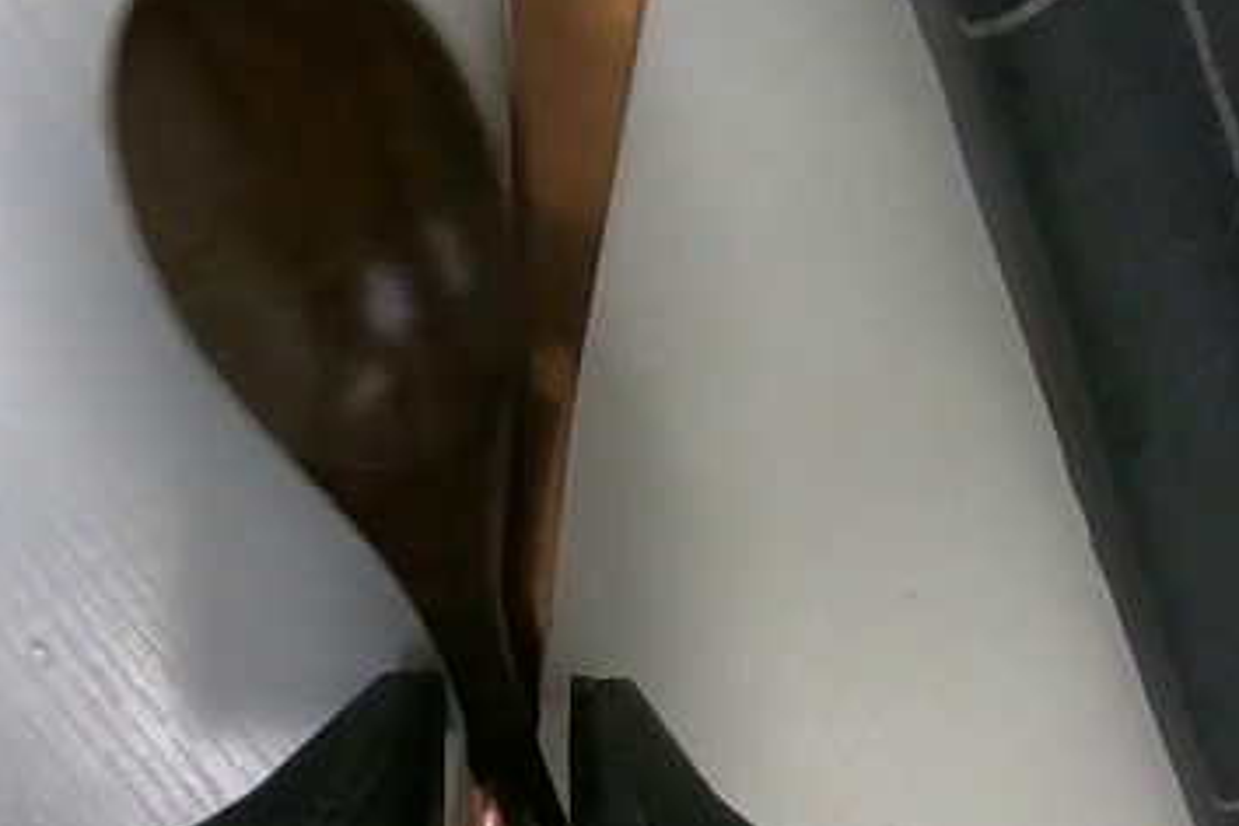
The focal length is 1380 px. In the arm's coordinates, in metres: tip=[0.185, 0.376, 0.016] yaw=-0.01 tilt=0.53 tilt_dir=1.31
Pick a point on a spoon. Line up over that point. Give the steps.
Spoon: at (323, 194)
Where the gripper would land: (502, 708)
Gap right in the picture ≈ -0.016 m
Gap up in the picture ≈ 0.056 m
Picture right, in the arm's axes = (cos(yaw), sin(yaw)) = (cos(-0.01), sin(-0.01)) = (1.000, -0.010)
Picture up, in the arm's axes = (-sin(yaw), cos(yaw)) = (0.010, 1.000)
Move = gap right × picture right + gap up × picture up = -0.016 × (1.000, -0.010) + 0.056 × (0.010, 1.000) = (-0.015, 0.056) m
Goal = tip + move = (0.185, 0.376) + (-0.015, 0.056) = (0.170, 0.432) m
Length of the move = √((-0.015)² + 0.056²) = 0.058 m
Already lined up (within 0.02 m)? 0.058 ≥ 0.02, so no
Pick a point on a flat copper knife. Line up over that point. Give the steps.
Flat copper knife: at (589, 19)
Where the gripper would land: (502, 708)
Gap right in the picture ≈ 0.008 m
Gap up in the picture ≈ 0.070 m
Picture right, in the arm's axes = (cos(yaw), sin(yaw)) = (cos(-0.01), sin(-0.01)) = (1.000, -0.010)
Picture up, in the arm's axes = (-sin(yaw), cos(yaw)) = (0.010, 1.000)
Move = gap right × picture right + gap up × picture up = 0.008 × (1.000, -0.010) + 0.070 × (0.010, 1.000) = (0.009, 0.070) m
Goal = tip + move = (0.185, 0.376) + (0.009, 0.070) = (0.194, 0.446) m
Length of the move = √(0.009² + 0.070²) = 0.071 m
Already lined up (within 0.02 m)? 0.071 ≥ 0.02, so no
